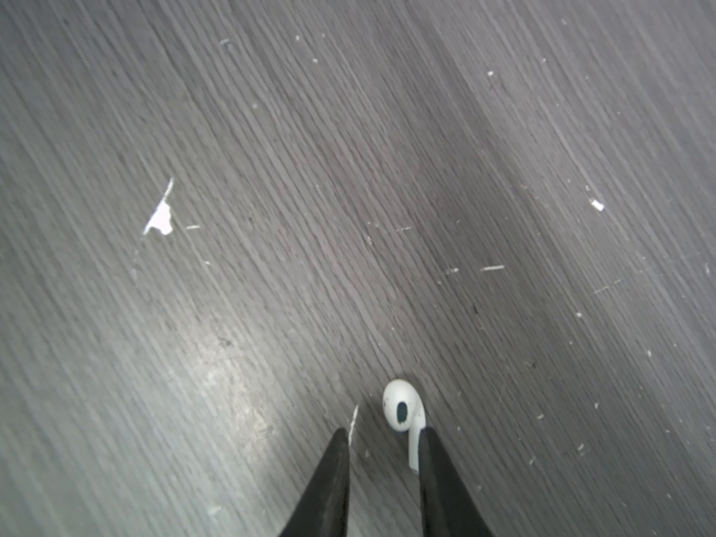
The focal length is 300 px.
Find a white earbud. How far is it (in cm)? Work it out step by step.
Position in the image: (401, 399)
Endpoints: (395, 430), (425, 418)
Apparent size = sqrt((425 - 395)**2 + (430 - 418)**2) = 32 px
Real size ~ 1.2 cm
Depth = focal length * real size / apparent size = 300 * 1.2 / 32 = 11.2 cm
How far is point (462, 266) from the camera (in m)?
0.12
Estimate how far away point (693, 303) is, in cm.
13.8
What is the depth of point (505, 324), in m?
0.12
